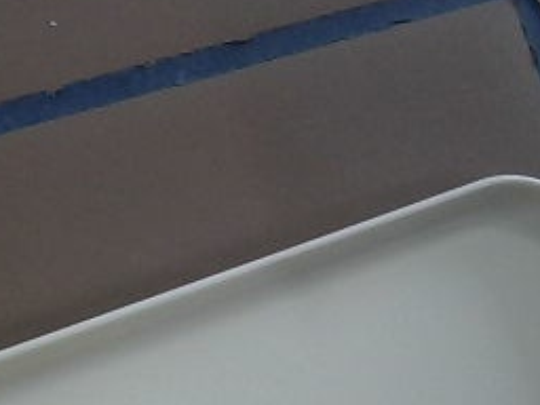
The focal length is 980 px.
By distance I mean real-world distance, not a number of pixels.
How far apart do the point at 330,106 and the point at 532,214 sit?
77mm

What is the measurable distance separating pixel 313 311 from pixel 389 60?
9.0 cm

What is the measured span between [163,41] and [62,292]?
89 millimetres

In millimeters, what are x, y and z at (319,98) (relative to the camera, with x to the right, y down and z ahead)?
(16, -34, 334)

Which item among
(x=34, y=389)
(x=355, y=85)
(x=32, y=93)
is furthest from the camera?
(x=355, y=85)

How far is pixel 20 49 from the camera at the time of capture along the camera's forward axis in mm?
315

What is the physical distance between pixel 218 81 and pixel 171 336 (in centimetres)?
8.5

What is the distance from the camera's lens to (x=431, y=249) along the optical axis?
328 millimetres

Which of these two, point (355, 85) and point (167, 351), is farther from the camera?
point (355, 85)

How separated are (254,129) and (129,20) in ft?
0.175

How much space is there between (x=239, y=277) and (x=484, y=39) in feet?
0.405

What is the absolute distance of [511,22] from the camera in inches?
13.98

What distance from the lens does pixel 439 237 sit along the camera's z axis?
1.081 feet

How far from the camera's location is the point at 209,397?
30.2cm

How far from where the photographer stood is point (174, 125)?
12.62 inches

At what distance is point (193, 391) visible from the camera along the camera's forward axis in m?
0.301

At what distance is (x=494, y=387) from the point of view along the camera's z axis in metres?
0.322

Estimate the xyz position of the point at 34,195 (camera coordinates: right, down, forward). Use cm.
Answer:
(-7.3, -0.2, 30.6)

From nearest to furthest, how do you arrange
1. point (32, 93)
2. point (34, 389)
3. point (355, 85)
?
point (34, 389) < point (32, 93) < point (355, 85)

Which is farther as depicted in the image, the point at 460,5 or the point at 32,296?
the point at 460,5

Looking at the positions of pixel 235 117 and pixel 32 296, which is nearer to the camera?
pixel 32 296

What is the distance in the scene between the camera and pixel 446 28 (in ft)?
1.145

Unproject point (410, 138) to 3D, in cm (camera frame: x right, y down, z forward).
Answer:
(4.7, -2.1, 33.7)
